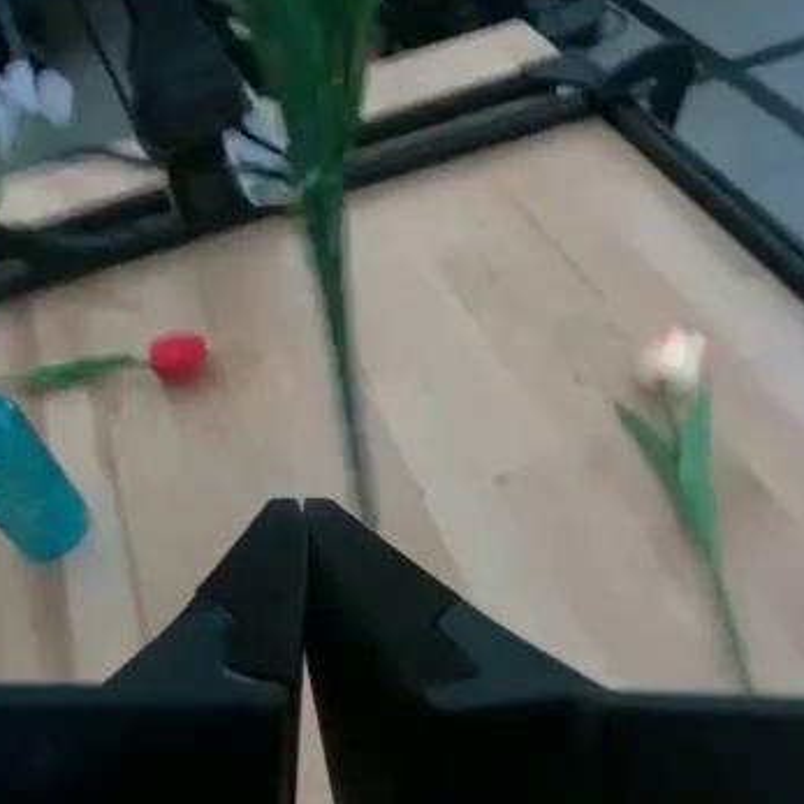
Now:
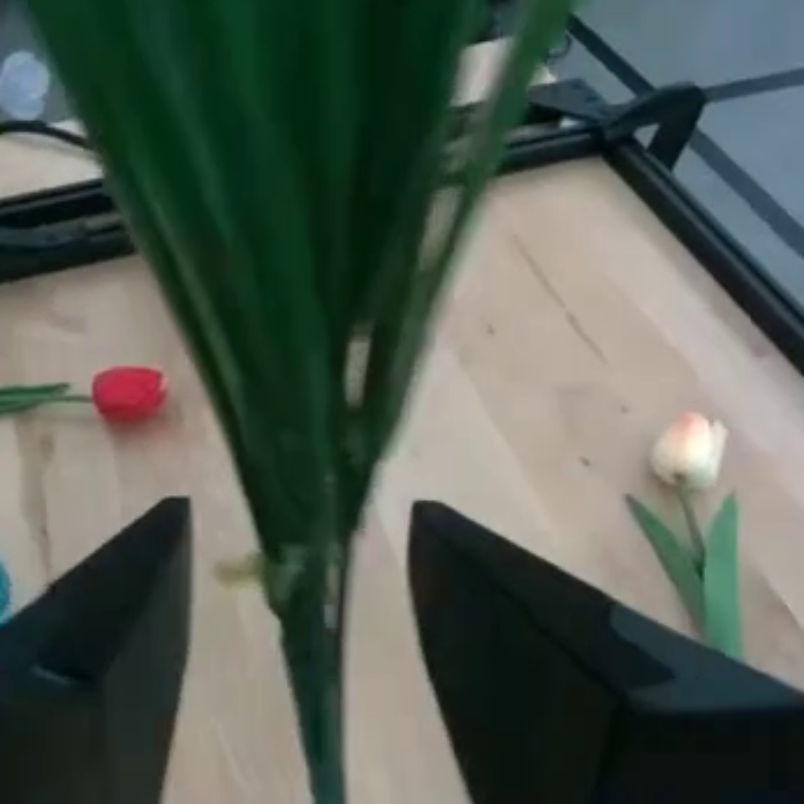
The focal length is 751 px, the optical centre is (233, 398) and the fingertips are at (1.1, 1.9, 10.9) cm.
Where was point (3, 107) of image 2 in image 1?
[46, 116]
